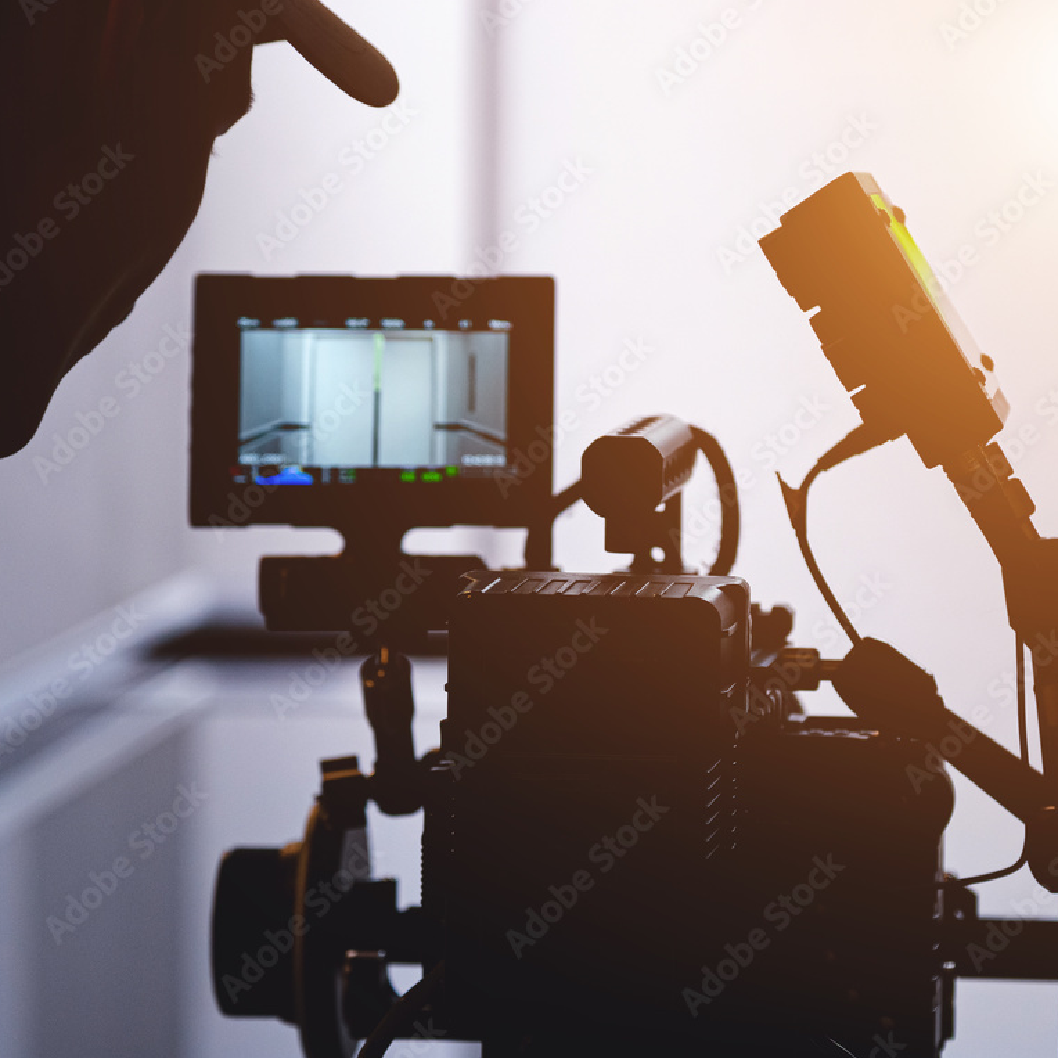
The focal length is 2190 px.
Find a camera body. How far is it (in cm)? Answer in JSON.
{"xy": [675, 838], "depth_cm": 74.2}
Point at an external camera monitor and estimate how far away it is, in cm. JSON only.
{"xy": [371, 402], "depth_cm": 106.2}
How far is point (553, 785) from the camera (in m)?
0.742
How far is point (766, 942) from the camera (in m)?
0.770
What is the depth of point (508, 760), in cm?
74.5
